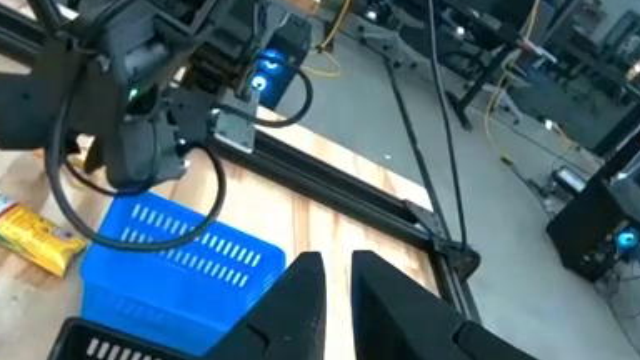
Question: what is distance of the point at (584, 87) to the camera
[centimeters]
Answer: 440

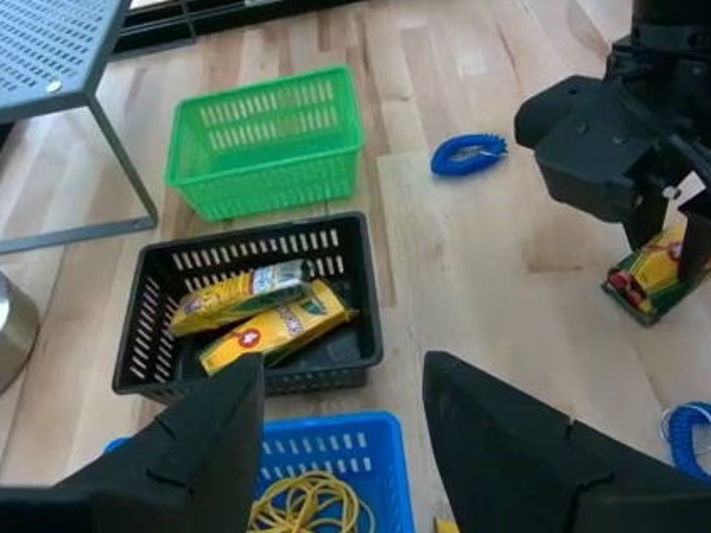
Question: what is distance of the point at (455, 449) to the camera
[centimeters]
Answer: 9

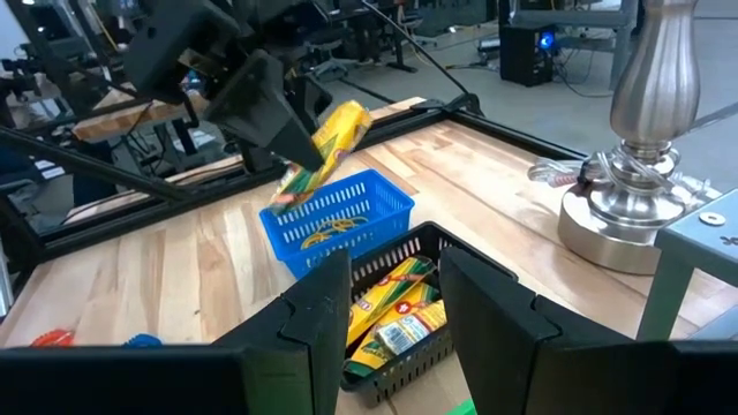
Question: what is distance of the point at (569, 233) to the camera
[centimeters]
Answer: 37

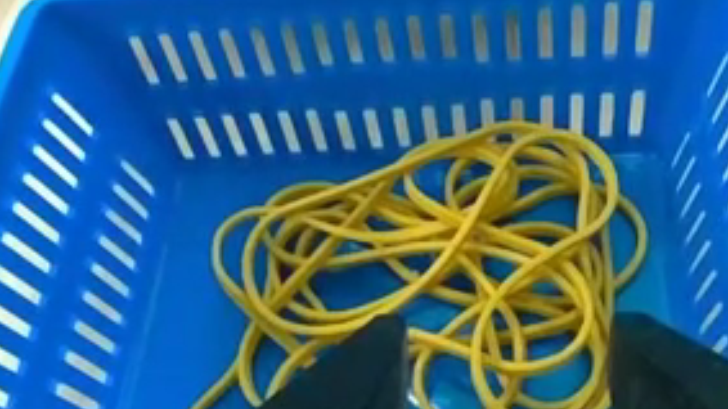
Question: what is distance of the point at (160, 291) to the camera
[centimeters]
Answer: 20

